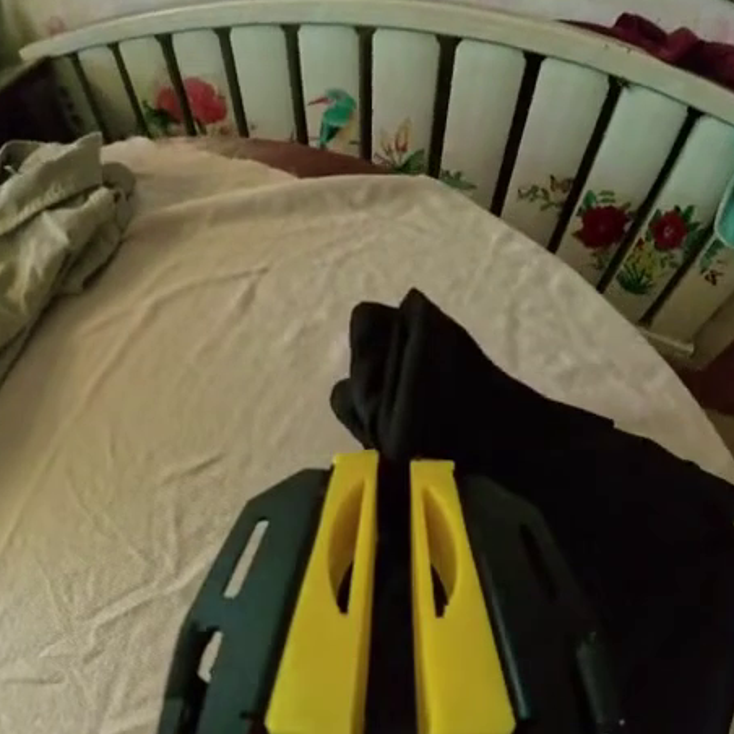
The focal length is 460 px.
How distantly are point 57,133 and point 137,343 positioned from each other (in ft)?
3.255

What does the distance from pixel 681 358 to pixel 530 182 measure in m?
0.558

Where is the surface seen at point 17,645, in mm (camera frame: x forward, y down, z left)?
(212, 167, 238)

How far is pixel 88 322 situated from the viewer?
1.151ft

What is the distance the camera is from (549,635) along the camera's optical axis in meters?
0.065

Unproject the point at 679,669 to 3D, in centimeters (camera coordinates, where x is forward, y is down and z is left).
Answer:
(19.1, 17.2, -18.8)

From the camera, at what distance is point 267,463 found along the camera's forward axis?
280mm

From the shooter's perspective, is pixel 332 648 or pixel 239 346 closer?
pixel 332 648

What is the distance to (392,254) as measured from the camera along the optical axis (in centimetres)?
37.8

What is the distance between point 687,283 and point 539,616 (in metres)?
0.961

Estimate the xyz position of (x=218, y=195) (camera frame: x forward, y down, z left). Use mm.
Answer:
(405, -161, 136)

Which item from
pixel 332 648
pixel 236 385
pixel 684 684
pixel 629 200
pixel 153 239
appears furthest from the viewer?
pixel 629 200

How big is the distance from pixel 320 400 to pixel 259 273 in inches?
5.14

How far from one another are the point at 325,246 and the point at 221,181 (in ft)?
0.493

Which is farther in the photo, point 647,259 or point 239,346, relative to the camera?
point 647,259

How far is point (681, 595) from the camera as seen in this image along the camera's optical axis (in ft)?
0.706

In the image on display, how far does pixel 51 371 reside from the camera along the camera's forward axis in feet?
1.072

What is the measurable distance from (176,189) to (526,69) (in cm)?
54.3

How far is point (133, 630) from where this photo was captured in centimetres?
22.2

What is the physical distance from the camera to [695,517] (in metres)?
0.232

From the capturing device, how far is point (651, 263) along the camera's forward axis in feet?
2.581

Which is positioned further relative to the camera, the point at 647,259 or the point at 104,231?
the point at 647,259

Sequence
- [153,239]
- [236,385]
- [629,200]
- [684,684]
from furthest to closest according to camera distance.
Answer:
1. [629,200]
2. [153,239]
3. [236,385]
4. [684,684]
